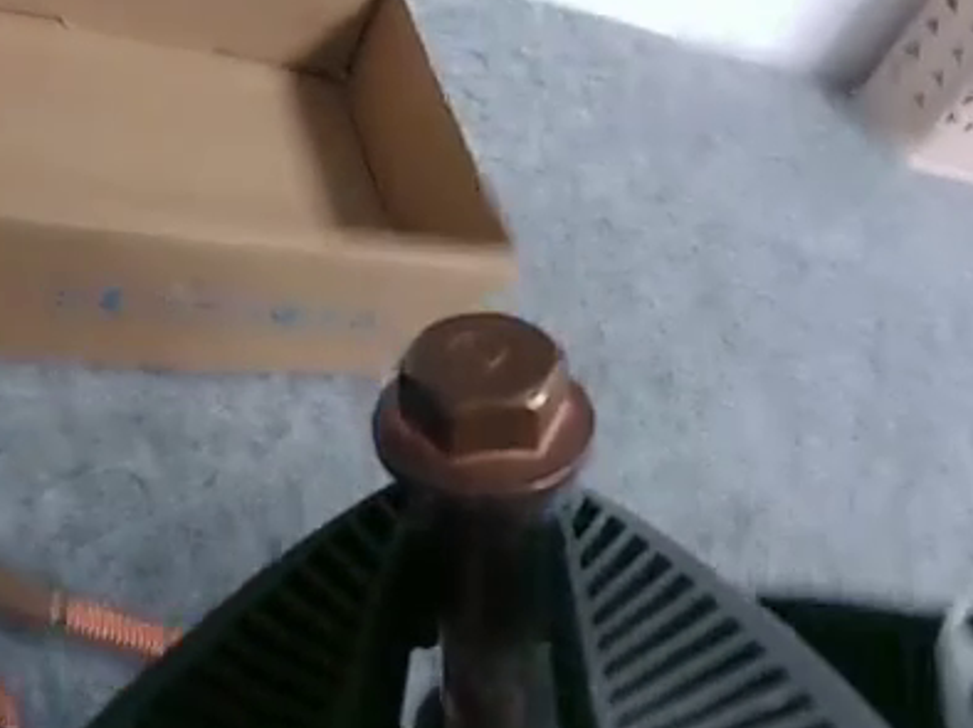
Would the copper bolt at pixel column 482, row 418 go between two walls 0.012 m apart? no
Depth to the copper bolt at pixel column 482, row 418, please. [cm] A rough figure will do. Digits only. 11
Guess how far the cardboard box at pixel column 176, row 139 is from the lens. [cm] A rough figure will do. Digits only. 35
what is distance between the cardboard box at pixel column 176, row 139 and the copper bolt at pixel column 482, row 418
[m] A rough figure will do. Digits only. 0.28
